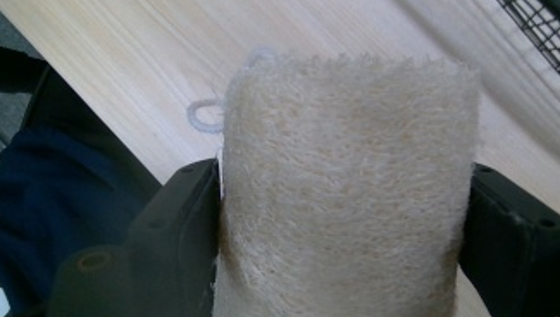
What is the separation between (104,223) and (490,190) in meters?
0.33

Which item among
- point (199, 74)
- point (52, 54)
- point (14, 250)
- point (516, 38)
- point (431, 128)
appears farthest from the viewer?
point (14, 250)

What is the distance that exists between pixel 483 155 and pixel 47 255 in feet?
1.14

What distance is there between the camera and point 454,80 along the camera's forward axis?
0.234 feet

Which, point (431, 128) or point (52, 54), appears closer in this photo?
point (431, 128)

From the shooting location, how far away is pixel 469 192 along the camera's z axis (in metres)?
0.09

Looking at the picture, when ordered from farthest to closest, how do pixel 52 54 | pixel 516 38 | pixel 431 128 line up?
pixel 52 54
pixel 516 38
pixel 431 128

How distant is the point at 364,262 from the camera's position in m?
0.08

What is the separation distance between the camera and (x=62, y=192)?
34.2cm

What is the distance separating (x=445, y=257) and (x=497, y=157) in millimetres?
132

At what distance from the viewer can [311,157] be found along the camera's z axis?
0.07 m

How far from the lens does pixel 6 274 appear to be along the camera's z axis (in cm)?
32.3

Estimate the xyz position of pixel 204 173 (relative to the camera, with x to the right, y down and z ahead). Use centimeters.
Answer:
(-1.9, 0.4, 9.5)

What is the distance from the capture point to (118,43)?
251 mm

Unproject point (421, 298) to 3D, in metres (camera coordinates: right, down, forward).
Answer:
(0.031, 0.030, 0.079)

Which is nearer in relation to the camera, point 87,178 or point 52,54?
point 52,54

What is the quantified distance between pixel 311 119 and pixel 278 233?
0.98 inches

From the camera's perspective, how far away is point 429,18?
0.18 meters

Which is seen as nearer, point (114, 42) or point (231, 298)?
point (231, 298)

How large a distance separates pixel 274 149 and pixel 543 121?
0.17 metres

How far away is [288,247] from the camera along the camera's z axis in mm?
78

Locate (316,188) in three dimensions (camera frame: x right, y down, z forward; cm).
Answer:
(0.7, 0.6, 7.4)
